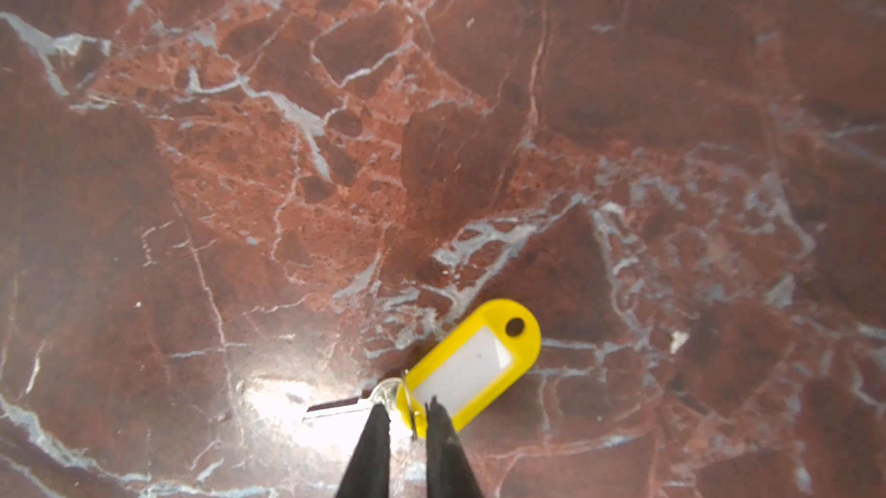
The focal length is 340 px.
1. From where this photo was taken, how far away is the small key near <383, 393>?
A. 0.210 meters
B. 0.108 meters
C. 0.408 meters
B
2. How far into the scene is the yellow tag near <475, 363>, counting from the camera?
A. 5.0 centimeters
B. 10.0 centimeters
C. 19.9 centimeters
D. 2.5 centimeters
B
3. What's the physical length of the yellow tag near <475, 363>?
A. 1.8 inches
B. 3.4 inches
A
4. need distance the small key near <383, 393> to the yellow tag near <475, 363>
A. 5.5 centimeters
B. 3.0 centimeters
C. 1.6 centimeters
B
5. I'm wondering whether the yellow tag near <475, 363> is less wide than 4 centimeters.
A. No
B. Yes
B
